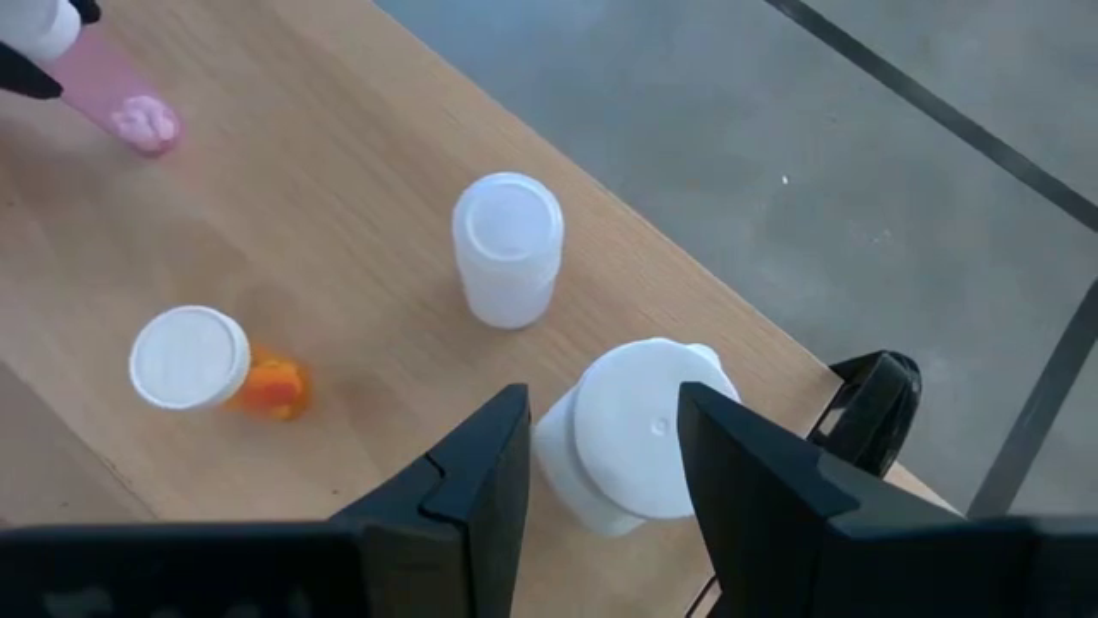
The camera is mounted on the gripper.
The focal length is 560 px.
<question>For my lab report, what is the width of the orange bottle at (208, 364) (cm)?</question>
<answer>I'd say 2.2 cm.</answer>
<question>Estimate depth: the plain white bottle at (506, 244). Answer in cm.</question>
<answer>Its depth is about 15.5 cm.</answer>
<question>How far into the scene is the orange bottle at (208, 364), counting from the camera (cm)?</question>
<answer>Somewhere near 13.8 cm.</answer>
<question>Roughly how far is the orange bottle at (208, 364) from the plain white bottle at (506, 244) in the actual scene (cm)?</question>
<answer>I get 8.2 cm.</answer>
